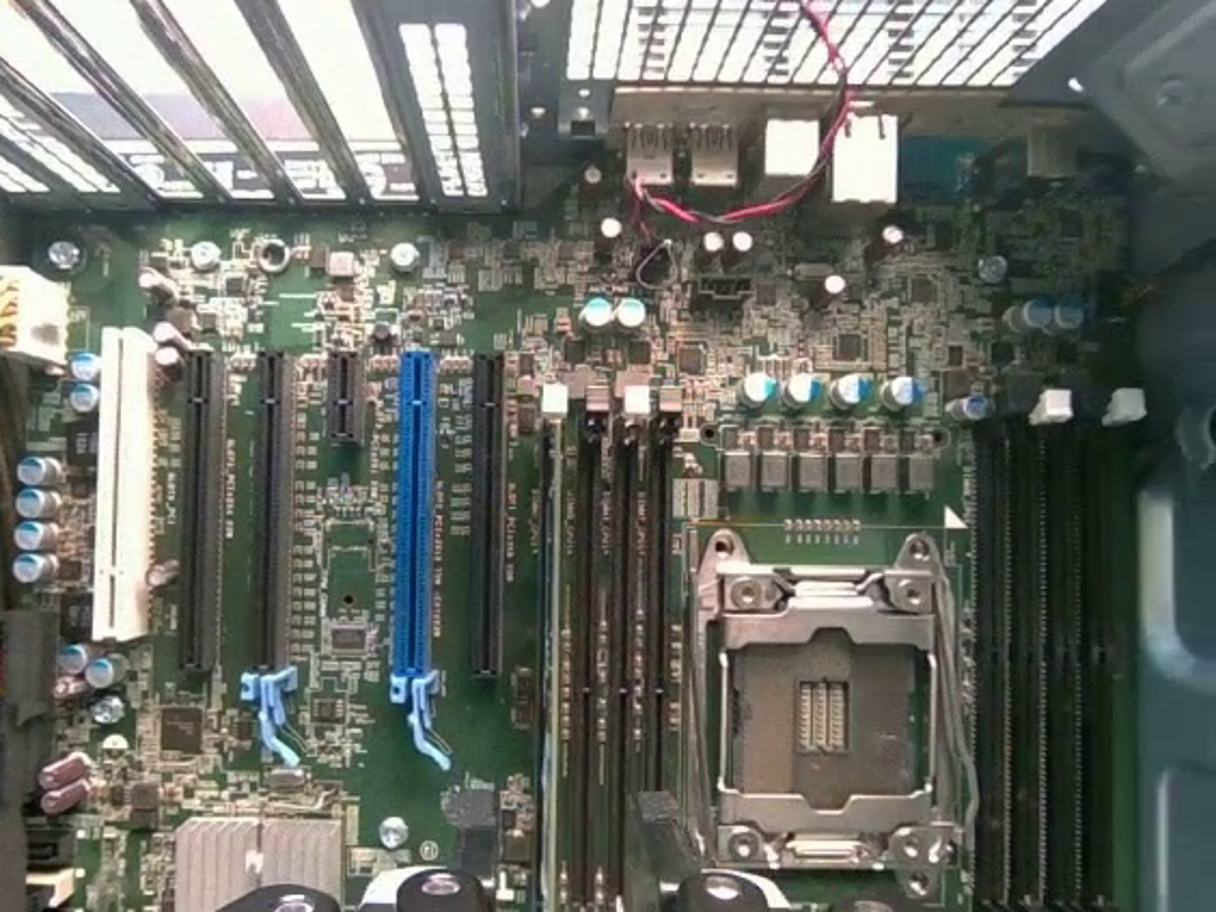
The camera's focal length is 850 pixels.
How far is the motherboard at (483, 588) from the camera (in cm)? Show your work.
Real size ~ 30.6 cm
Edges: (61, 615), (1127, 548)
Apparent size = sqrt((1127 - 61)**2 + (615 - 548)**2) = 1068 px
Distance from the camera = focal length * real size / apparent size = 850 * 30.6 / 1068 = 24.4 cm
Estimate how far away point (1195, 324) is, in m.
0.222
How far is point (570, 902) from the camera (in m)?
0.236
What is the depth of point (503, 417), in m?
0.239
